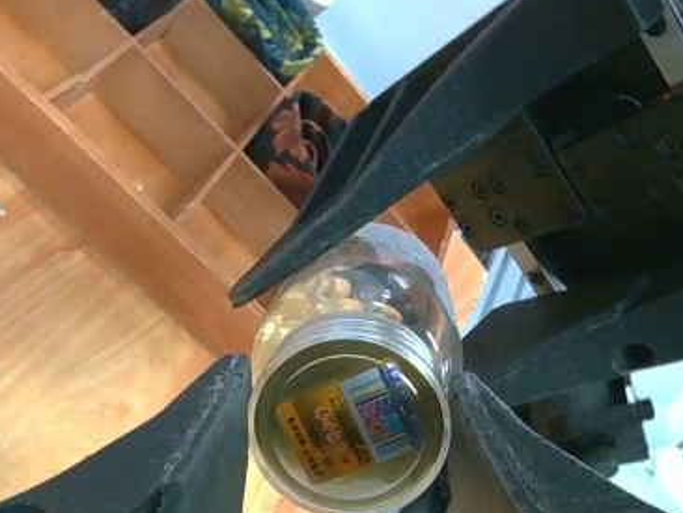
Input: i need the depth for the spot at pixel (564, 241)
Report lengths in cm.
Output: I'd estimate 21.6 centimeters.
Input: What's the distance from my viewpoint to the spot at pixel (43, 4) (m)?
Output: Looks like 0.411 meters.
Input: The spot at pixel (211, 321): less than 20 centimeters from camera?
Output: No
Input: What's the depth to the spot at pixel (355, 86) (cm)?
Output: The spot at pixel (355, 86) sits about 57.5 centimeters away.
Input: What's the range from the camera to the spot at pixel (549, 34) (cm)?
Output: About 15.5 centimeters from the camera.
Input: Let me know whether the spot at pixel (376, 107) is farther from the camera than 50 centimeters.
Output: No
